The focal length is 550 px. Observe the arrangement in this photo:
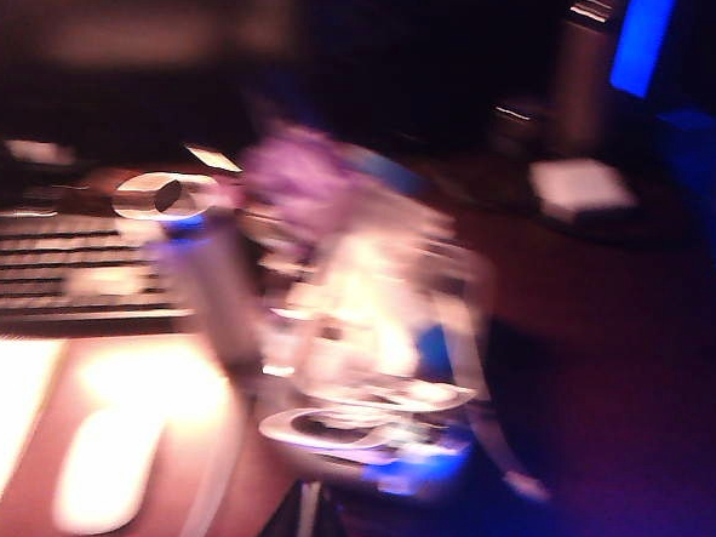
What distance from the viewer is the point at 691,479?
447 mm

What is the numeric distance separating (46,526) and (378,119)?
628 mm

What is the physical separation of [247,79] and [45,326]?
0.389m

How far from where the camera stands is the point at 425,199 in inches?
27.78

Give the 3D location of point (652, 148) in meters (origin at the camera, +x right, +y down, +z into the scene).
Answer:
(0.393, -0.160, 0.735)

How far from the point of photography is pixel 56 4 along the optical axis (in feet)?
2.105

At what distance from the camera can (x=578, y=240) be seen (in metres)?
0.637

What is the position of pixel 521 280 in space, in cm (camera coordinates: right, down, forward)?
(18.0, 1.3, 60.4)

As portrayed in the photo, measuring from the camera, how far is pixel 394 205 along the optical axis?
510mm

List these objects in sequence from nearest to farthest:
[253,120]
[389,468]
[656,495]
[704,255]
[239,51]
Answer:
1. [389,468]
2. [656,495]
3. [704,255]
4. [239,51]
5. [253,120]

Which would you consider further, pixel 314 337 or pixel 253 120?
pixel 253 120

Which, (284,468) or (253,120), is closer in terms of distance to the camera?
(284,468)

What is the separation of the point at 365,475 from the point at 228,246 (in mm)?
216

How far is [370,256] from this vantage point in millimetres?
519

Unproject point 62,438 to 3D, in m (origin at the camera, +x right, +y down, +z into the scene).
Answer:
(-0.274, 0.157, 0.515)

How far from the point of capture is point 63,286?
615mm

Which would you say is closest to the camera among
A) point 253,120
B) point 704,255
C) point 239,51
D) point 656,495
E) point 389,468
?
point 389,468

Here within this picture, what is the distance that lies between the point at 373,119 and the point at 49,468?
591 millimetres

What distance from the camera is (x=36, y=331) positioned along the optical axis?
594 millimetres

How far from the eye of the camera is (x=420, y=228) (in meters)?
0.504

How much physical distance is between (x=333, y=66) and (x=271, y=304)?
0.481 meters

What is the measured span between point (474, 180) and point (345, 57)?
0.346m

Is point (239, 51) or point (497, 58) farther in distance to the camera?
point (497, 58)
